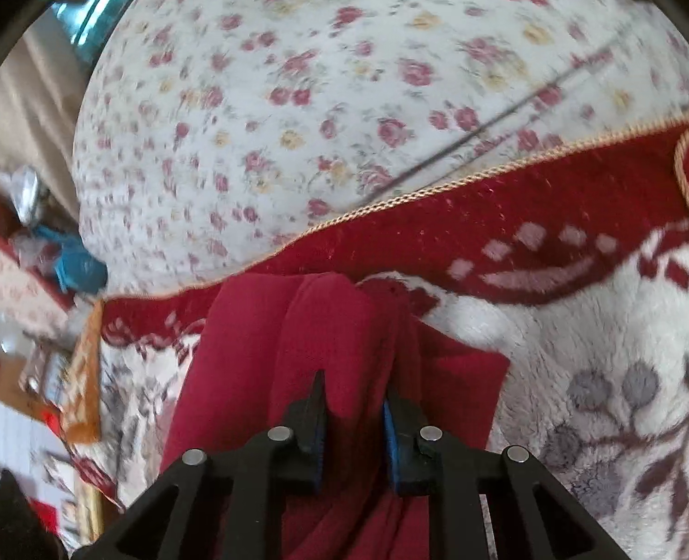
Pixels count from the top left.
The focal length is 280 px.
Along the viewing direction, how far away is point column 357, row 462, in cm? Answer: 8.2 cm
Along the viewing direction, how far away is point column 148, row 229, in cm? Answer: 44.9 cm
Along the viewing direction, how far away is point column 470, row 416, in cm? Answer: 10.5 cm
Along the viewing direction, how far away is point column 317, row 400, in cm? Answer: 8.6 cm
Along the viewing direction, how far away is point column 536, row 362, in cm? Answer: 11.8 cm
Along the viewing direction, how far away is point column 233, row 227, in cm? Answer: 35.7 cm
